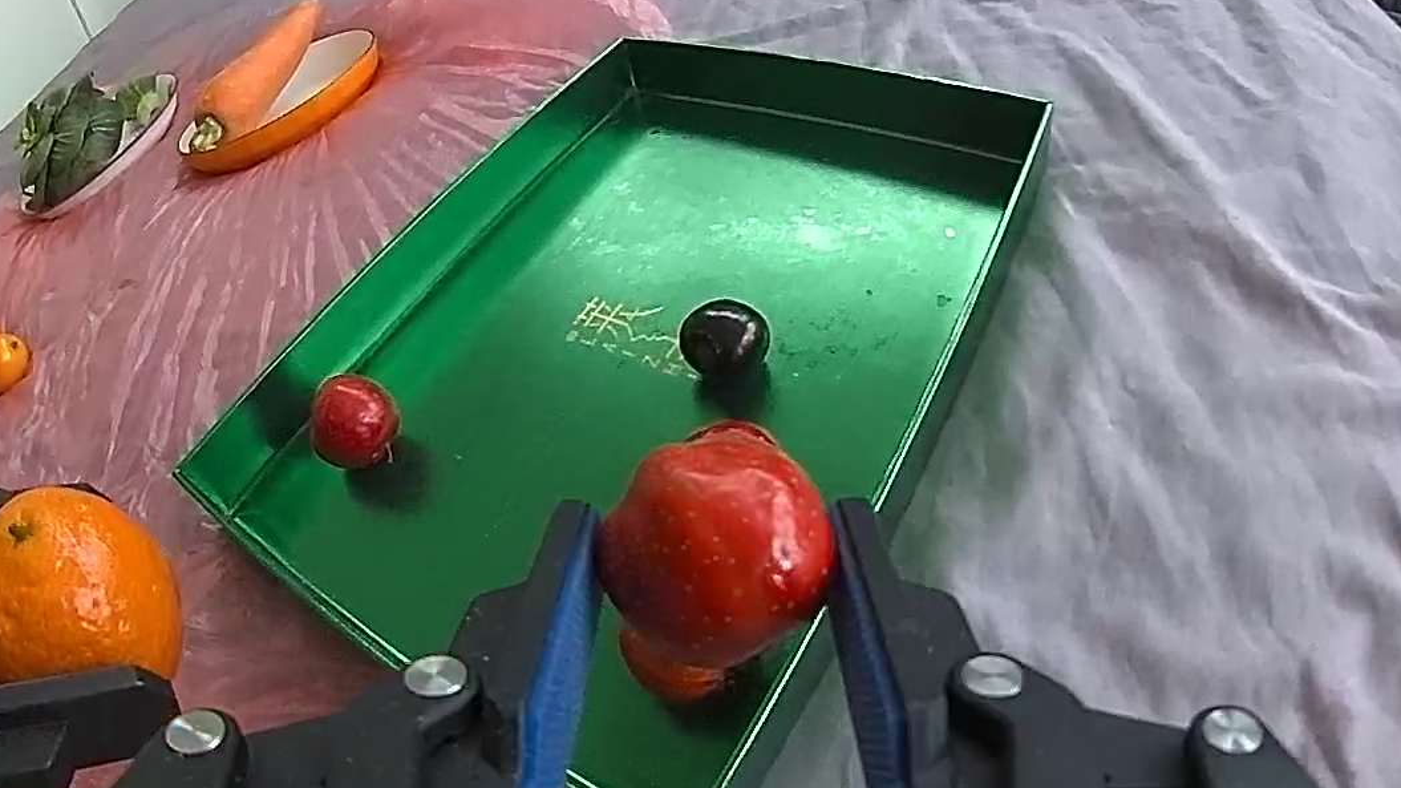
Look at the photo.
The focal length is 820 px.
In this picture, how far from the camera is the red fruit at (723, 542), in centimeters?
10.0
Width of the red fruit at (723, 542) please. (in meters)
0.033
